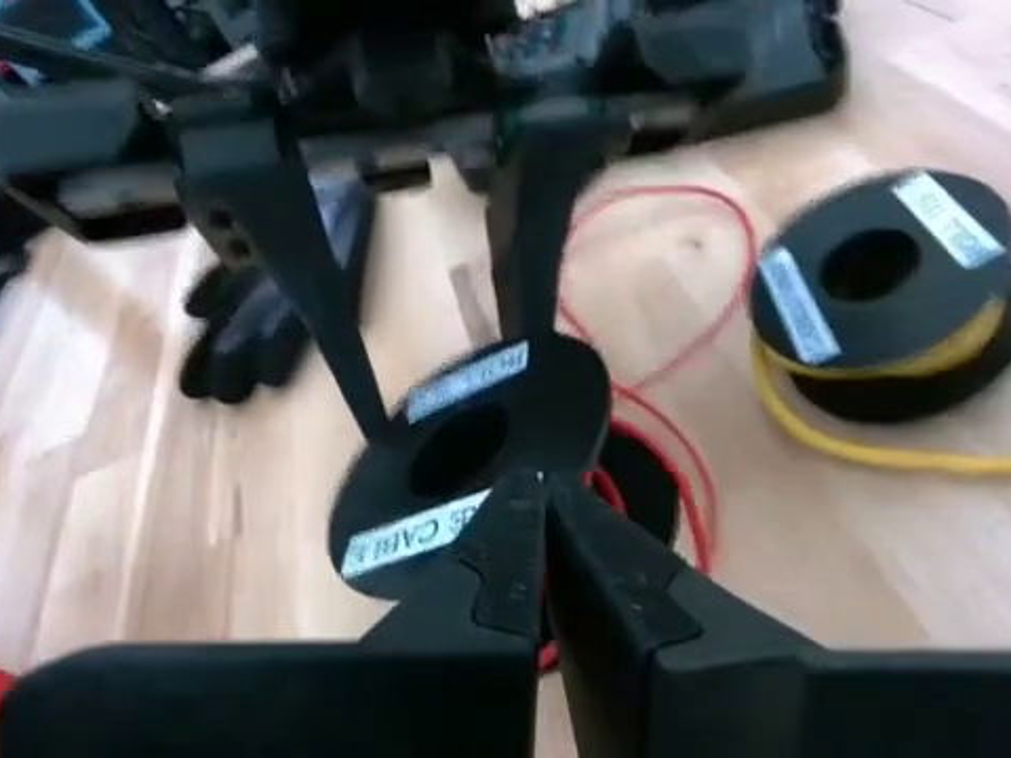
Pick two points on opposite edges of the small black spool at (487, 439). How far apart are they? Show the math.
True size ≈ 7.0 cm
Opposite edges: (329, 545), (600, 364)
Size in the image = √((600 - 329)² + (545 - 364)²) = 326 px
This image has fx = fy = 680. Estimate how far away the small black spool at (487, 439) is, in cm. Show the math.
Depth = focal length · true size / size in the image = 680 · 7.0 / 326 = 14.6 cm
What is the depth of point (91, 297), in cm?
47.9
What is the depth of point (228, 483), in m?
0.301
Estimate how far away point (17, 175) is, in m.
0.142
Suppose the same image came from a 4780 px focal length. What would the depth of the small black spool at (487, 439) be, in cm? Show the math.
Depth = focal length · true size / size in the image = 4780 · 7.0 / 326 = 102.6 cm
